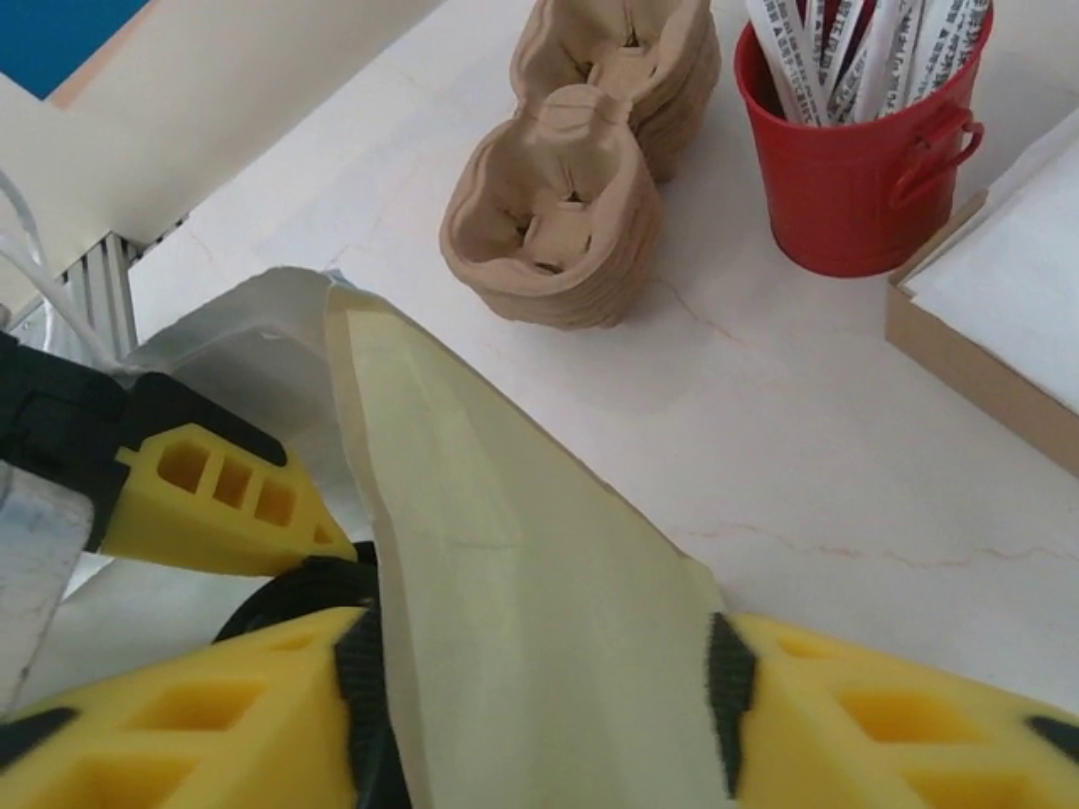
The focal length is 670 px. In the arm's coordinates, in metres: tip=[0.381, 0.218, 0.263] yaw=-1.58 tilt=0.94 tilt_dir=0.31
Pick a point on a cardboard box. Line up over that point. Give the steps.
Cardboard box: pixel (1012, 304)
Spot straight below the gripper: (754, 678)
Offset right in the picture ≈ 0.127 m
Offset up in the picture ≈ 0.142 m
Picture right, in the arm's axes = (cos(yaw), sin(yaw)) = (cos(-1.58), sin(-1.58)) = (-0.009, -1.000)
Picture up, in the arm's axes = (-sin(yaw), cos(yaw)) = (1.000, -0.009)
Move = offset right × picture right + offset up × picture up = 0.127 × (-0.009, -1.000) + 0.142 × (1.000, -0.009) = (0.141, -0.128) m
New position = tip + move = (0.381, 0.218) + (0.141, -0.128) = (0.522, 0.090) m
Distance to move = √(0.141² + (-0.128)²) = 0.190 m
Lined up to begin with (within 0.02 m)? 0.190 ≥ 0.02, so no
